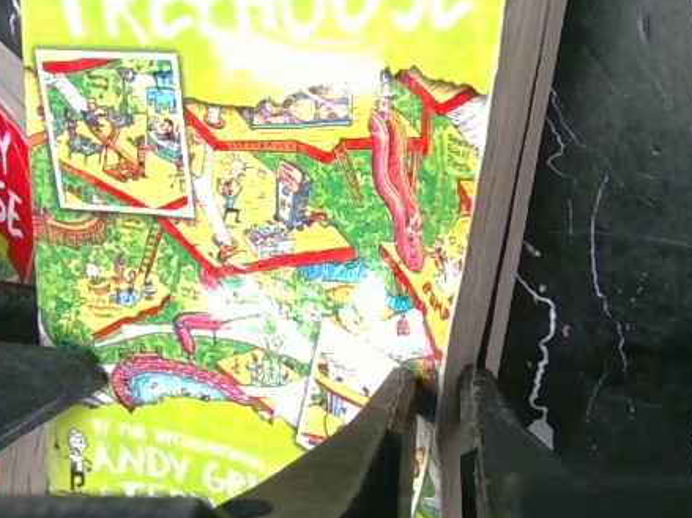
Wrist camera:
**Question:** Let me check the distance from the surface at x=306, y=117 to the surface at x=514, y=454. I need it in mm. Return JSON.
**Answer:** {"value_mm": 91}

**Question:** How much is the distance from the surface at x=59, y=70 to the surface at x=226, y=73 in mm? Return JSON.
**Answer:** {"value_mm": 46}

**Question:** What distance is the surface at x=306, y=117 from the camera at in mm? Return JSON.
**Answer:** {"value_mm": 153}

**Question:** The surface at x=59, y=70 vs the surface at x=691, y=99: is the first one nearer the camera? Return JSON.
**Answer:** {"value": false}

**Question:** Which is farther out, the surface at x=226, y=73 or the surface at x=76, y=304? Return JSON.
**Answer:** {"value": "surface at x=76, y=304"}

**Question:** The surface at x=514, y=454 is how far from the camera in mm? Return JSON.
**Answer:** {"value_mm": 88}

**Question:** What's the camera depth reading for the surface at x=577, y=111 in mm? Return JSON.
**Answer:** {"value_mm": 137}

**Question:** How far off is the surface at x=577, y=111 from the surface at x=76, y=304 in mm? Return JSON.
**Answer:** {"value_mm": 141}

